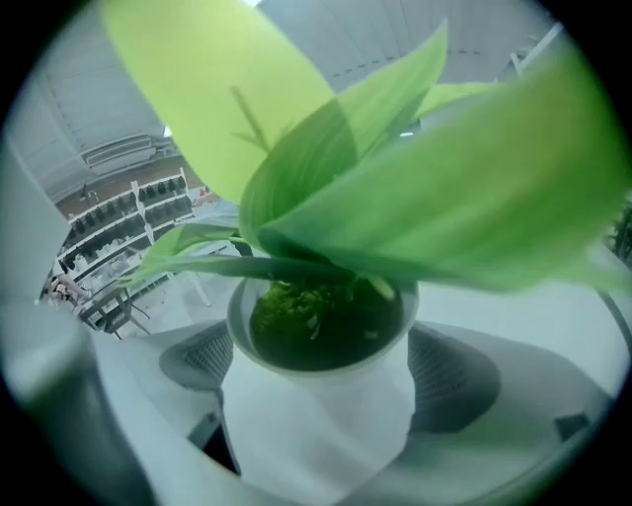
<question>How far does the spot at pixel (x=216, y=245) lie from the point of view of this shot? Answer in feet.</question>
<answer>~4.8 feet</answer>
